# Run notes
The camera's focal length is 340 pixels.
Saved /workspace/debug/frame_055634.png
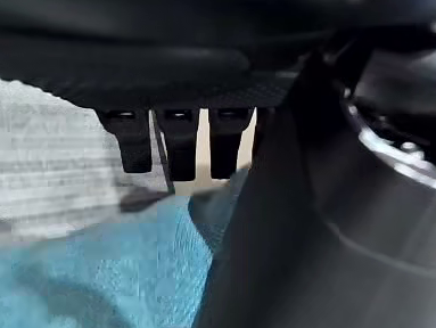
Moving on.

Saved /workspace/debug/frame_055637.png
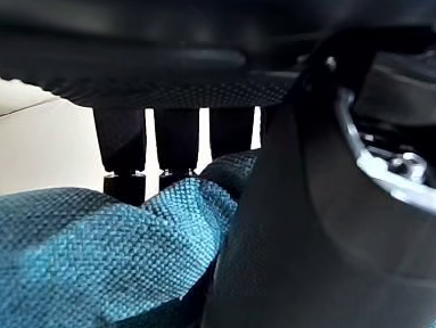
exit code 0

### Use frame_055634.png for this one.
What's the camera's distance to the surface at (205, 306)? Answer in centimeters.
9.6

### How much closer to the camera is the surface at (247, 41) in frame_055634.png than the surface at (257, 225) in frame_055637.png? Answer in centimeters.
2.0

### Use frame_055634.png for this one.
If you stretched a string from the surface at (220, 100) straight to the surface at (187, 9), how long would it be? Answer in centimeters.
3.7

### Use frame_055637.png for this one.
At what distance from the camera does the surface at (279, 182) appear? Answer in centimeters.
7.3

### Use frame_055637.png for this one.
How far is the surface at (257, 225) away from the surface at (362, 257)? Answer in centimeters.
2.4

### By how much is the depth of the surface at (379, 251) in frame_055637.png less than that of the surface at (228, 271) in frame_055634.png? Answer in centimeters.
2.2

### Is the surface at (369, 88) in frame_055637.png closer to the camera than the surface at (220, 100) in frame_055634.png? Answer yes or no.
yes

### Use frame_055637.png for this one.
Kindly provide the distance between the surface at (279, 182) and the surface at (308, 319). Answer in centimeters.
3.0

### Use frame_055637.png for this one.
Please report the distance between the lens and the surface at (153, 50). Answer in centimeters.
6.4

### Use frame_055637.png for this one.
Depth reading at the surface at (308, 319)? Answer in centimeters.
7.7

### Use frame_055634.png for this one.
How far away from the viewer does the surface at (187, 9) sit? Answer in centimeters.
5.3

